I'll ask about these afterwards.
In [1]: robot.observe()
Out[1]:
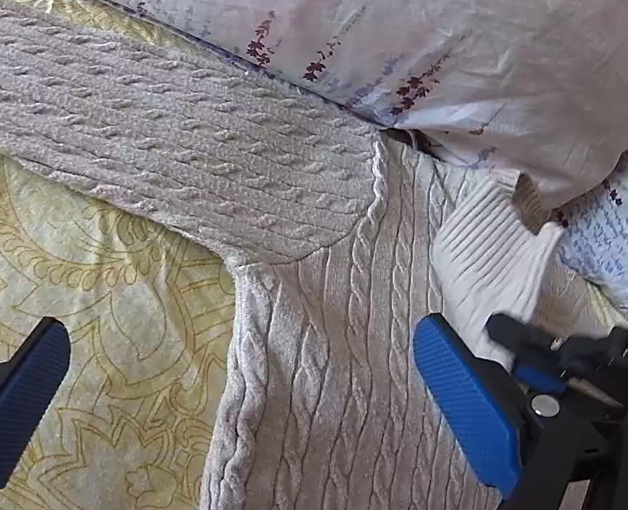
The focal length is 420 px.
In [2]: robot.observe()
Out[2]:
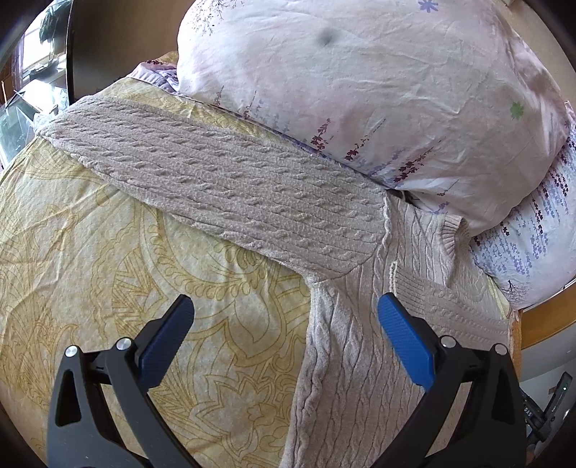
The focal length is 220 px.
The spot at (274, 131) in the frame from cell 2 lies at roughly 9.2 inches from the camera.
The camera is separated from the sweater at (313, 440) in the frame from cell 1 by 6.2 inches.
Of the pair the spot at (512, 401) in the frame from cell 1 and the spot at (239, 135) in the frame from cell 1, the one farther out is the spot at (239, 135) in the frame from cell 1.
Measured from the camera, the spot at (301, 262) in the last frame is 5.7 inches away.
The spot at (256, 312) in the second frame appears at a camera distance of 5.2 inches.
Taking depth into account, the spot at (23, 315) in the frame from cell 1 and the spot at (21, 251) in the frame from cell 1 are 1.1 inches apart.
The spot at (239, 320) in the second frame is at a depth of 4.9 inches.
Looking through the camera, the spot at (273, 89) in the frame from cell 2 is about 6.6 inches away.
